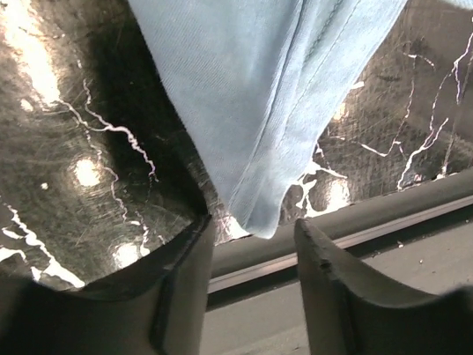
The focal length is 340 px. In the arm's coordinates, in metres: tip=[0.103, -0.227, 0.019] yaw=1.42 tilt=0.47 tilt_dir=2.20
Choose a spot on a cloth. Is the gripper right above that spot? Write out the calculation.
Cloth: at (260, 51)
Going straight down, the gripper lands at: (254, 229)
Offset right in the picture ≈ 0.000 m
Offset up in the picture ≈ 0.074 m
Picture right, in the arm's axes = (cos(yaw), sin(yaw)) = (cos(1.42), sin(1.42)) = (0.150, 0.989)
Picture up, in the arm's axes = (-sin(yaw), cos(yaw)) = (-0.989, 0.150)
Move = offset right * picture right + offset up * picture up = 0.000 * (0.150, 0.989) + 0.074 * (-0.989, 0.150) = (-0.073, 0.011) m
Goal = tip + move = (0.103, -0.227) + (-0.073, 0.011) = (0.030, -0.216) m
Distance to move = sqrt((-0.073)^2 + 0.011^2) = 0.074 m
Lined up (within 0.02 m)? 0.074 >= 0.02, so no
